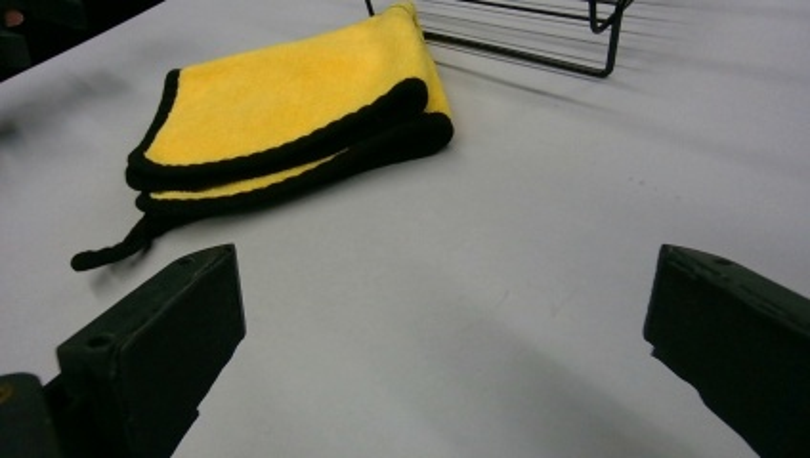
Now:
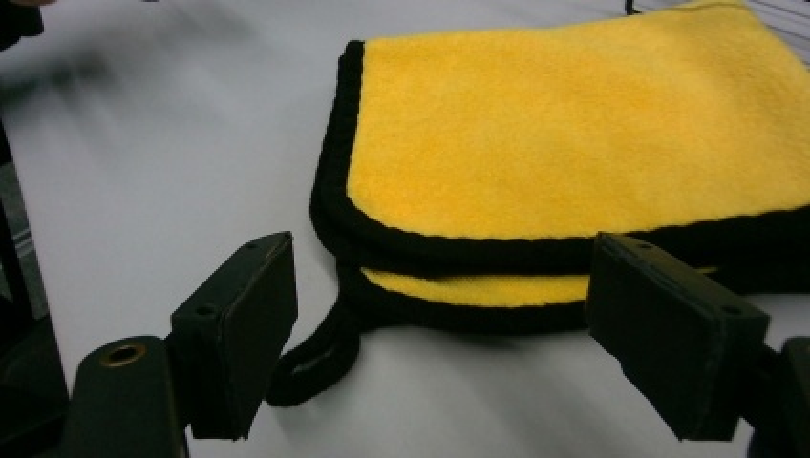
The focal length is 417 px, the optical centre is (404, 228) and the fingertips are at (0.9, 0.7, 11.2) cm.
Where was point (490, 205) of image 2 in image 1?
[231, 143]
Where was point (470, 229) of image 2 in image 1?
[215, 157]
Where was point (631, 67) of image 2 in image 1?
[334, 52]
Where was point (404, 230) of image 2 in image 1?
[173, 165]
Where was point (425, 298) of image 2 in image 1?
[180, 199]
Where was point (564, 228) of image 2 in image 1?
[267, 144]
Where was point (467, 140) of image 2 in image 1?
[230, 112]
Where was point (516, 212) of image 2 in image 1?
[245, 143]
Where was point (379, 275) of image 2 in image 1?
[158, 194]
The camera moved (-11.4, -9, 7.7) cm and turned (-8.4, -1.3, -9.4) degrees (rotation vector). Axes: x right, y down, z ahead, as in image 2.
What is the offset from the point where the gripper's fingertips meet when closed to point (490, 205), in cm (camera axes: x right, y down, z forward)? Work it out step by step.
In image 1: (231, 143)
Lens distortion: small
With the camera's turn undone = (231, 143) rotated by (8.4, 1.3, 9.4) degrees = (256, 50)
Parallax in x = 256 - 490 = -234 px
Pixels from centre = 256 - 404 = -148 px
Depth = (focal length * move right - pixels from centre * move ahead) / parallax = (417 * (-11.4) - (-148) * 7.7) / (-234) = (-4753.8 - (-1139.6)) / (-234) = -3614.2 / (-234) = 15.4 cm
Right of the camera = (x - centre x) * depth / focal length = (490 - 404) * 15.4 / 417 = 3.2 cm
Down from the camera = (y - centre y) * depth / focal length = (205 - 228) * 15.4 / 417 = -0.8 cm
Offset = (right, down, depth) - fingertips = (3.2, -0.8, 15.4) - (0.9, 0.7, 11.2) = (2.3, -1.5, 4.2) cm
Is that point where the fingertips would close? no
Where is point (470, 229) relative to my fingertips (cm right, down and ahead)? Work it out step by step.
In image 1: (215, 157)
Lens distortion: small
With the camera's turn undone = (215, 157) rotated by (8.4, 1.3, 9.4) degrees = (238, 63)
Parallax in x = 238 - 470 = -232 px
Pixels from centre = 238 - 404 = -166 px
Depth = (focal length * move right - pixels from centre * move ahead) / parallax = (417 * (-11.4) - (-166) * 7.7) / (-232) = (-4753.8 - (-1278.2)) / (-232) = -3475.6 / (-232) = 15.0 cm
Right of the camera = (x - centre x) * depth / focal length = (470 - 404) * 15.0 / 417 = 2.4 cm
Down from the camera = (y - centre y) * depth / focal length = (229 - 228) * 15.0 / 417 = 0.0 cm
Offset = (right, down, depth) - fingertips = (2.4, 0.0, 15.0) - (0.9, 0.7, 11.2) = (1.5, -0.7, 3.8) cm
Is that point where the fingertips would close? no
